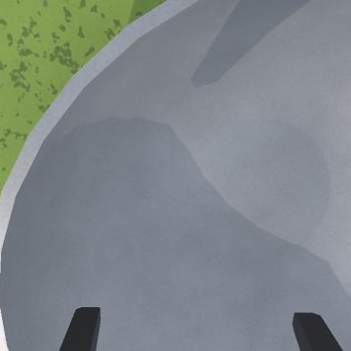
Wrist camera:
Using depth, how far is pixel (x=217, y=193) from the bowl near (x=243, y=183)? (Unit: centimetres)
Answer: Around 1.0 centimeters.
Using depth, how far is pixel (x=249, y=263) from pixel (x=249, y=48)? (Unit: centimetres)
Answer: Around 8.7 centimeters.
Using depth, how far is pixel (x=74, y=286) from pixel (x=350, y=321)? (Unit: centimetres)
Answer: Around 10.9 centimeters.
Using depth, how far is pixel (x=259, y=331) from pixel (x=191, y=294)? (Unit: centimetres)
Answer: Around 3.2 centimeters.
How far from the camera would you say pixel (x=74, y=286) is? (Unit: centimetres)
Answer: Around 13.6 centimeters.
